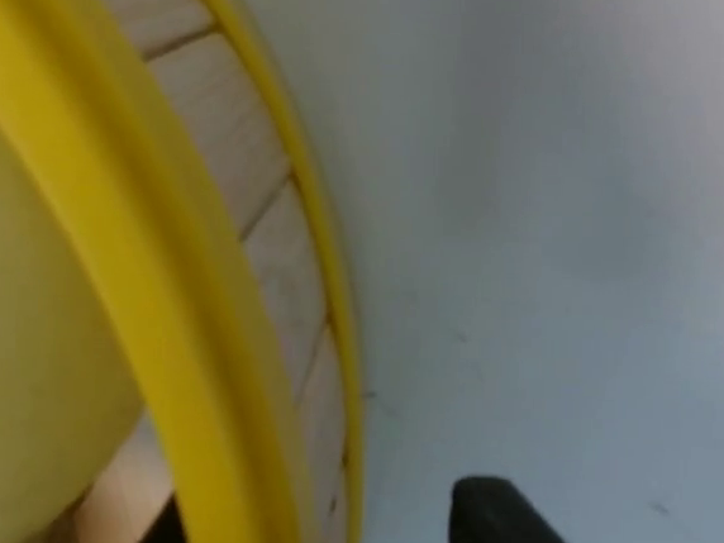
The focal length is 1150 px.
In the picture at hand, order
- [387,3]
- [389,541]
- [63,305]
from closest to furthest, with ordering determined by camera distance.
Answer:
[63,305] < [387,3] < [389,541]

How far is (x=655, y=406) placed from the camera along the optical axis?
0.498ft

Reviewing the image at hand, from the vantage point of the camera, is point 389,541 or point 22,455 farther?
point 389,541

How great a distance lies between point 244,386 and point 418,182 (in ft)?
0.220

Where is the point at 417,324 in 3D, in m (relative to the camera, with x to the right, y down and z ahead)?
(0.007, 0.007, 0.150)

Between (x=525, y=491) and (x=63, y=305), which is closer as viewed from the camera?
(x=63, y=305)

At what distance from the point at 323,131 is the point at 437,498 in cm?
5.3

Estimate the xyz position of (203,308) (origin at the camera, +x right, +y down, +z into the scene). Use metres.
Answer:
(-0.011, 0.003, 0.080)

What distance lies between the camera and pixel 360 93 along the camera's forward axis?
0.142 m

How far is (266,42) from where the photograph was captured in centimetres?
13.7

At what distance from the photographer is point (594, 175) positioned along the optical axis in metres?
0.144

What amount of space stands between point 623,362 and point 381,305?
1.26 inches

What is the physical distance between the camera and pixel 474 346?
0.151 metres

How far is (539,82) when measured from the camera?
5.53 inches

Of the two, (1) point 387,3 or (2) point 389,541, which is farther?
(2) point 389,541

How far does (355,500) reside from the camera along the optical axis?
0.149 metres

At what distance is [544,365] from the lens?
151 mm

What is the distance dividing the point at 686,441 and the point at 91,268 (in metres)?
0.100

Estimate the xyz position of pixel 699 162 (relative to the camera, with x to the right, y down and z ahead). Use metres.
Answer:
(0.041, -0.013, 0.143)

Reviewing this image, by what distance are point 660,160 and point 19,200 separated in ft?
0.284

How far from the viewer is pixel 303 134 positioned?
13.6 centimetres

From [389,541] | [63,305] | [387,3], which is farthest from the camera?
[389,541]
